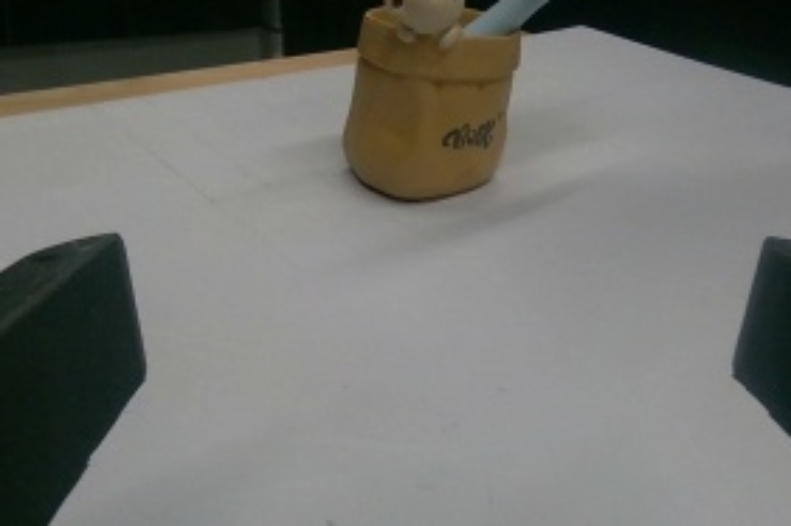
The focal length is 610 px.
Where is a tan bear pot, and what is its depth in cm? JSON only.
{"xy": [426, 122], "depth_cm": 27.7}
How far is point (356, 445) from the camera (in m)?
0.176
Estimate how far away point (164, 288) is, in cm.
22.7
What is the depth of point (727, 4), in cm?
72.1
